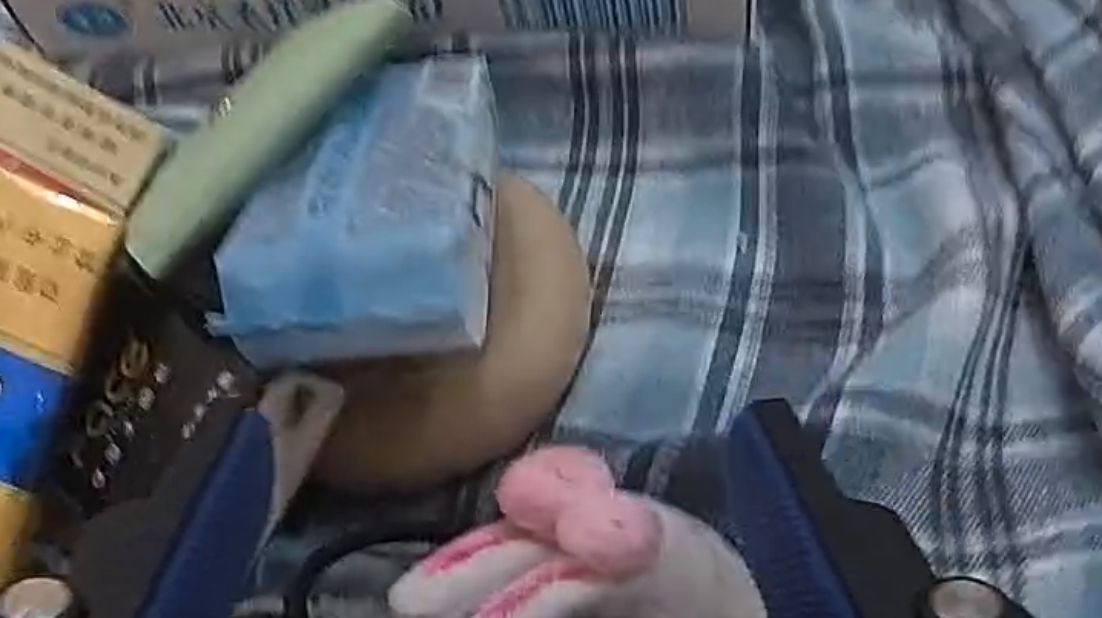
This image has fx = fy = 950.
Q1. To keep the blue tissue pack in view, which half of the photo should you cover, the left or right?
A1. right

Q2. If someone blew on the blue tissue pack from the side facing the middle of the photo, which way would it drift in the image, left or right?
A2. left

